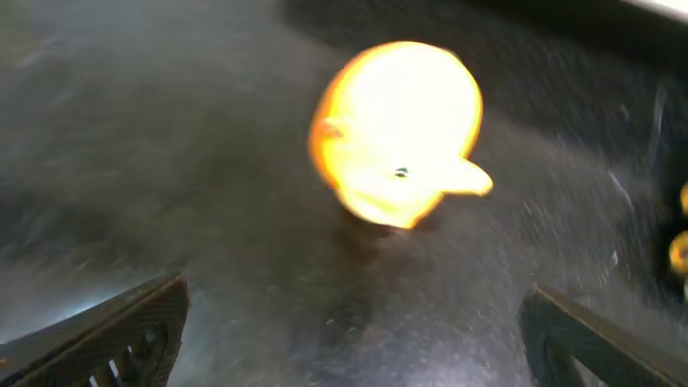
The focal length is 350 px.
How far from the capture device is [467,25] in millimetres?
308

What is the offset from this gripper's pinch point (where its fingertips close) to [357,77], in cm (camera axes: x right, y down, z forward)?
(0.9, -8.4, 4.9)

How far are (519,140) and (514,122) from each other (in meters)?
0.016

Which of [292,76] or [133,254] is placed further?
[292,76]

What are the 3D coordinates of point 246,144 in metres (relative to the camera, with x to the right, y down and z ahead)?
(-0.071, -0.040, 0.277)

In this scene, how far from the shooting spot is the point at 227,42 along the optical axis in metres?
0.316

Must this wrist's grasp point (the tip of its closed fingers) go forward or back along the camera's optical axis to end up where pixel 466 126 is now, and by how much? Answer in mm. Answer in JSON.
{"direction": "forward", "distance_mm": 50}

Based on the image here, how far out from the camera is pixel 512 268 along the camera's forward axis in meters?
0.234

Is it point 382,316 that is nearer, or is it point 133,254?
point 382,316

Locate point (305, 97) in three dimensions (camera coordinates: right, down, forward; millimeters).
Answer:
(-25, -81, 291)

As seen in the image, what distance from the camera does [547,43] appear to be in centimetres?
29.8

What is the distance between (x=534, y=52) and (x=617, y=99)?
0.244ft

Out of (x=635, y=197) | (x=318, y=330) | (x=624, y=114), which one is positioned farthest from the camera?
(x=624, y=114)

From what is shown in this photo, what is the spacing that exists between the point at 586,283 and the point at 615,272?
22 mm

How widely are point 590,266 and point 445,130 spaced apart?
172mm

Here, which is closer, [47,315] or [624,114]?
[47,315]

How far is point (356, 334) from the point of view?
22.3 cm

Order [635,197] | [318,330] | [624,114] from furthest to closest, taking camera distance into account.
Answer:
[624,114] → [635,197] → [318,330]

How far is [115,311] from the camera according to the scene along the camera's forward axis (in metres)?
0.077

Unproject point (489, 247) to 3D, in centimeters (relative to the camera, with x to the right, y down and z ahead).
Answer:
(10.6, 3.7, 24.0)

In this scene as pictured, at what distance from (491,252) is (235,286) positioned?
0.177 metres

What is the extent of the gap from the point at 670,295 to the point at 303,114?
28.3cm

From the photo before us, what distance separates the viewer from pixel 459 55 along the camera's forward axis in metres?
0.298

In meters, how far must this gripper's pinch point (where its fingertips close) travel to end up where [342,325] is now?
0.138

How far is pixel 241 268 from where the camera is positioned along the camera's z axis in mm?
242

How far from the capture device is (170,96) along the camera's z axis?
0.977 feet

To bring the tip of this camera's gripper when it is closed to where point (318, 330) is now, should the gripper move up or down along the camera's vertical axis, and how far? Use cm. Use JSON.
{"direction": "down", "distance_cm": 5.2}
